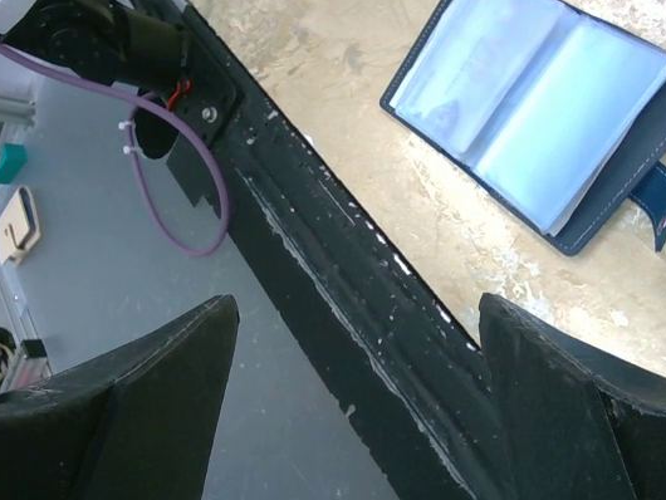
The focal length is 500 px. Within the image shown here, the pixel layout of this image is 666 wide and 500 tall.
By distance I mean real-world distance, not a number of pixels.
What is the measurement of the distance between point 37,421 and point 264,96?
375 millimetres

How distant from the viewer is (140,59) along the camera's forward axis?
415mm

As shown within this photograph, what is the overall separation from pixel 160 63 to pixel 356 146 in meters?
0.204

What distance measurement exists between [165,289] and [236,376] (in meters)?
0.128

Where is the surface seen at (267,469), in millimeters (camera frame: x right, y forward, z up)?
(-54, 407, -179)

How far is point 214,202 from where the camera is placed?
1.448 feet

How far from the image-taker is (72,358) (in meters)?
0.640

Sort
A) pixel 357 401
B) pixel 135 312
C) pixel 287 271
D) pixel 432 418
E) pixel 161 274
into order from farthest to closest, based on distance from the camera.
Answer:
pixel 135 312, pixel 161 274, pixel 287 271, pixel 357 401, pixel 432 418

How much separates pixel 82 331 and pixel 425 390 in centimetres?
47.7

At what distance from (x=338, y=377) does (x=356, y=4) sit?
0.866 ft

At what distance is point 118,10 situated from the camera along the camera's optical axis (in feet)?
1.315

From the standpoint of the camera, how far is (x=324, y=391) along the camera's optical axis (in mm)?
364

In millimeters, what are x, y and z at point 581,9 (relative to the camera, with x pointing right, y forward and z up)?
(128, 245, 124)

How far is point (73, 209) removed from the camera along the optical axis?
2.053ft

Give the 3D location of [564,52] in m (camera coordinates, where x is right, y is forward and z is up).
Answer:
(0.118, 0.243, 0.101)

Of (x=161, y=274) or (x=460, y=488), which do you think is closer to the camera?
(x=460, y=488)

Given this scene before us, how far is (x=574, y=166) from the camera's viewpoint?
234mm

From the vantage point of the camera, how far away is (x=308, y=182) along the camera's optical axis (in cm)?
37.5

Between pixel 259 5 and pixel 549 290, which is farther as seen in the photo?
pixel 259 5

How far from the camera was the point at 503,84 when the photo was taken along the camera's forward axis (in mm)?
264

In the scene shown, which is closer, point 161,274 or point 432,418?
point 432,418

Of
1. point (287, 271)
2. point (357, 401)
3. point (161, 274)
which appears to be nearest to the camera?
point (357, 401)

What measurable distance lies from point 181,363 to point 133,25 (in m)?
0.388
